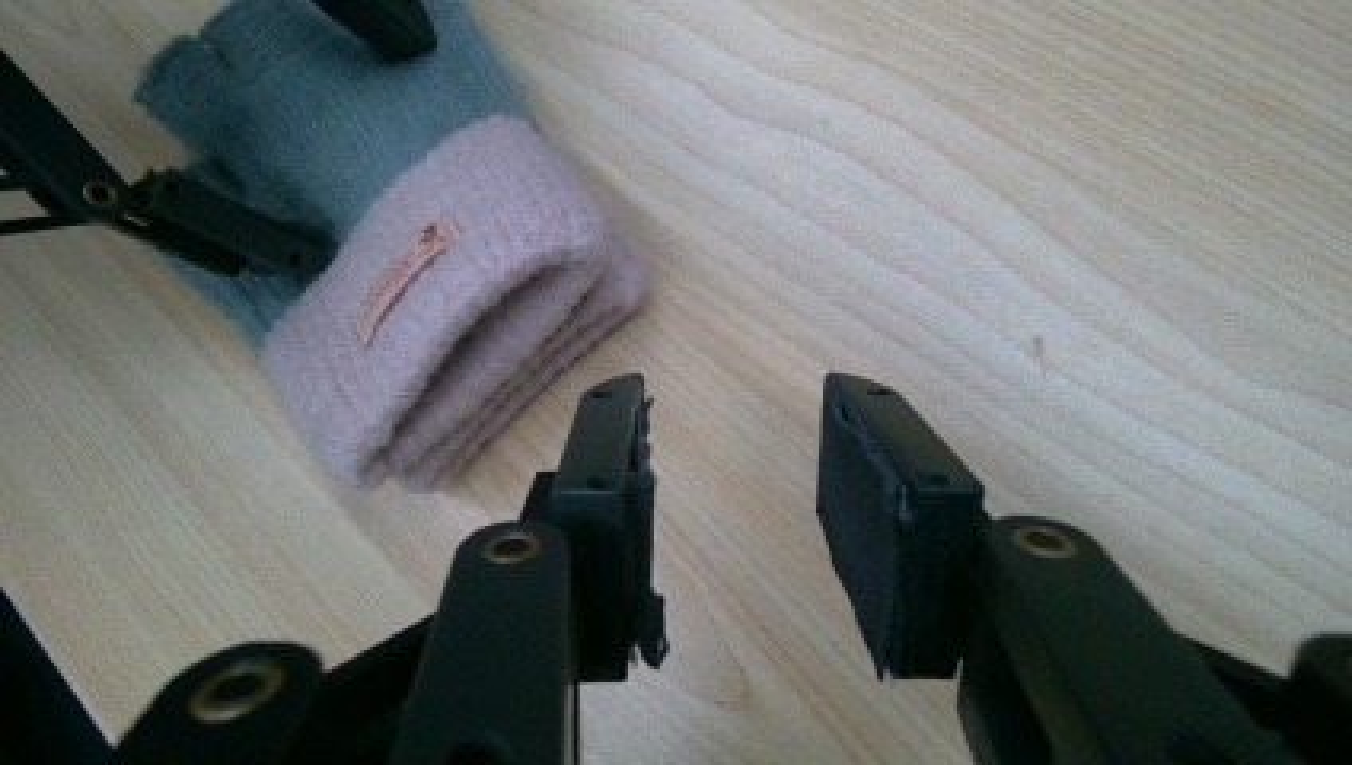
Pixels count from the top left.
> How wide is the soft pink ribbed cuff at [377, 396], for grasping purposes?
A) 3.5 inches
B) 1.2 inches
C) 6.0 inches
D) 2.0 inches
D) 2.0 inches
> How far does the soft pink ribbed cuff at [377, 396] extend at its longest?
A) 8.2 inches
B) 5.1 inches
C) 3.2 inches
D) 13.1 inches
C) 3.2 inches
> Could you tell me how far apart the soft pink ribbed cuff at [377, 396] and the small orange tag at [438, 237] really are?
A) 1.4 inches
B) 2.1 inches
A) 1.4 inches
